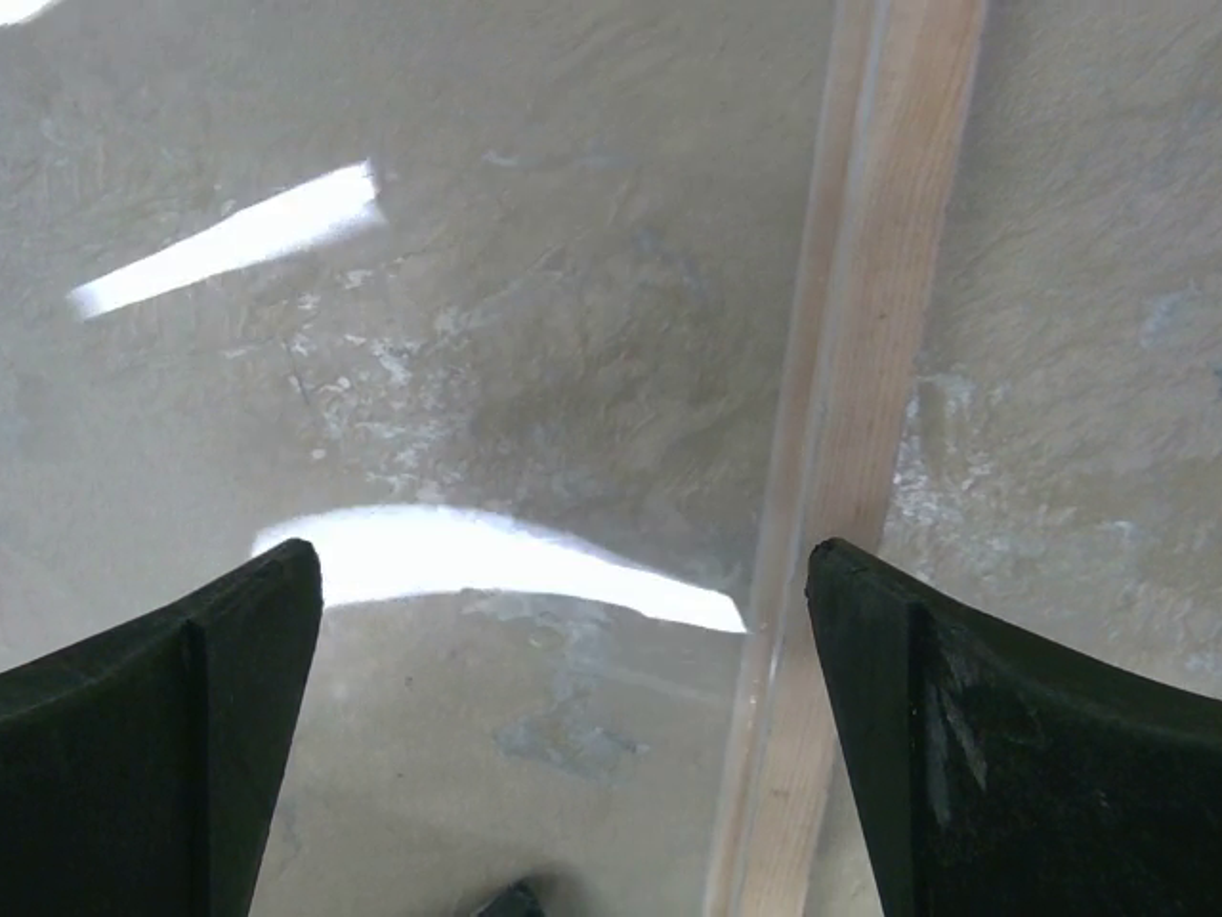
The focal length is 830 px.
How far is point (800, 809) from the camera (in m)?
0.195
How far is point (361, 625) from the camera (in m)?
0.198
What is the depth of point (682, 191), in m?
0.157
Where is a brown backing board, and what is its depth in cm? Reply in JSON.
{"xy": [904, 52], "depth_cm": 14.4}
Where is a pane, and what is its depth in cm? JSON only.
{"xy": [505, 354], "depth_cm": 17.2}
